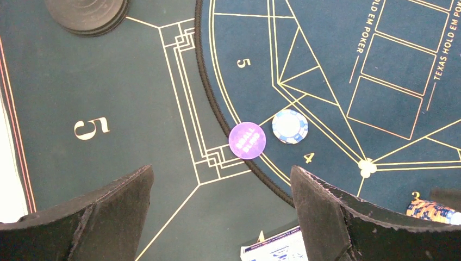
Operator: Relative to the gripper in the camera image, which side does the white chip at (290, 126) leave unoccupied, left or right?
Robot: Left.
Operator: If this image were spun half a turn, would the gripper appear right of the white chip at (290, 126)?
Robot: Yes.
